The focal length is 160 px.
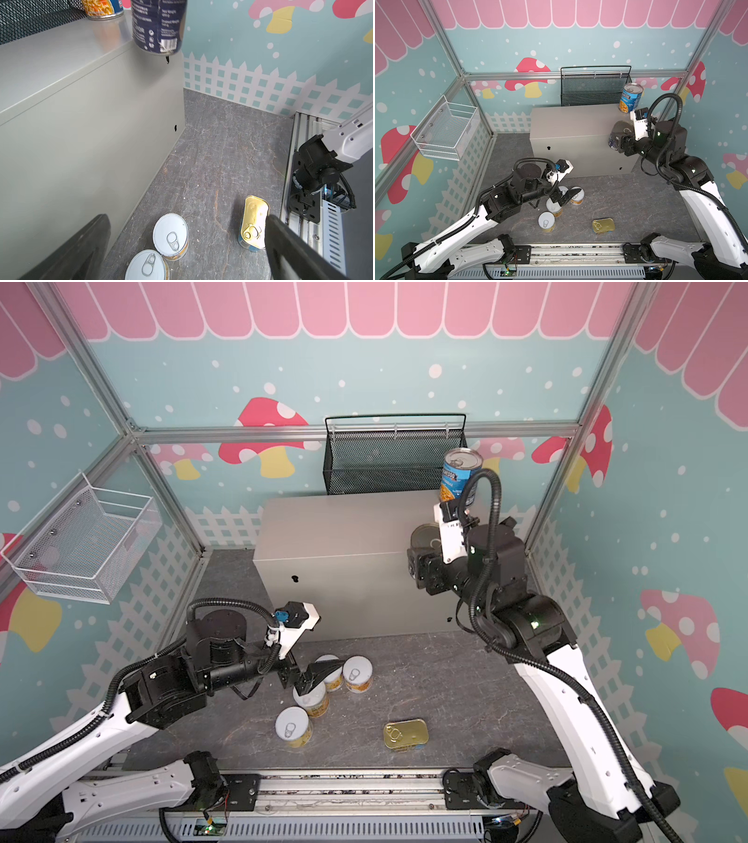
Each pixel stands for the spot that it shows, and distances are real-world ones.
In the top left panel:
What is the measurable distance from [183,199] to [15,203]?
33.7 cm

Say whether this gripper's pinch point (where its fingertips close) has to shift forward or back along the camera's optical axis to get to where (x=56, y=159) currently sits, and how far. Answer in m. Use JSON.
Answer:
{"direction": "forward", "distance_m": 0.102}

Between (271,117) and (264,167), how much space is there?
0.797ft

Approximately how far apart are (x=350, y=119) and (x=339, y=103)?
340mm

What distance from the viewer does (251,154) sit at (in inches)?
20.78

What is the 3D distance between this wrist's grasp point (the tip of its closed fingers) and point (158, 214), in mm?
358

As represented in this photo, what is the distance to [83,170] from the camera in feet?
0.783

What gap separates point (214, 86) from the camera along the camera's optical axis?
0.763 m

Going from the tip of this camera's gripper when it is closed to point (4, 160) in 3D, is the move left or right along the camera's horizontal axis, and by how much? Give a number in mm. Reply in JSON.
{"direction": "left", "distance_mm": 178}

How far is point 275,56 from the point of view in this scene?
1.834 ft

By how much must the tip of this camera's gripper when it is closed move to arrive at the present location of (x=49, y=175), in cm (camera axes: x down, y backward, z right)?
(-0.6, -9.9, -17.1)

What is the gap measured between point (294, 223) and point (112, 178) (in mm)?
440

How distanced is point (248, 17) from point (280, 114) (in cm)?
38.6

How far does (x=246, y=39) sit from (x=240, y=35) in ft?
0.090

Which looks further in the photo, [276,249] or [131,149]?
[131,149]

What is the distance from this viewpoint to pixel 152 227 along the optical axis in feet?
1.313

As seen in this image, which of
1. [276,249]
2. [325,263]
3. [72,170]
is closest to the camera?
[325,263]

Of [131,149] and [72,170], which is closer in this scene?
[72,170]

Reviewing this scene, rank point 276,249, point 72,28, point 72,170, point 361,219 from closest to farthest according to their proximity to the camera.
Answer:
point 276,249 < point 72,170 < point 72,28 < point 361,219

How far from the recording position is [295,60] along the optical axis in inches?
21.07

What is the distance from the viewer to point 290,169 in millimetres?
486

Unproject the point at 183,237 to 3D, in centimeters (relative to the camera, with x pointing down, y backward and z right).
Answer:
(19.1, -33.2, -0.6)

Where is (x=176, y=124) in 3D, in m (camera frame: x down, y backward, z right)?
(-0.047, -0.519, -0.034)

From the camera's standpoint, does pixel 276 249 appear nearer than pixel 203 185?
Yes

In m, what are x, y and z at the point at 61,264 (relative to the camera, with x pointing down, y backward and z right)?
(0.045, -0.062, -0.049)

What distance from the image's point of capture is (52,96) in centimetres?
17.3

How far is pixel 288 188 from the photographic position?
452 millimetres
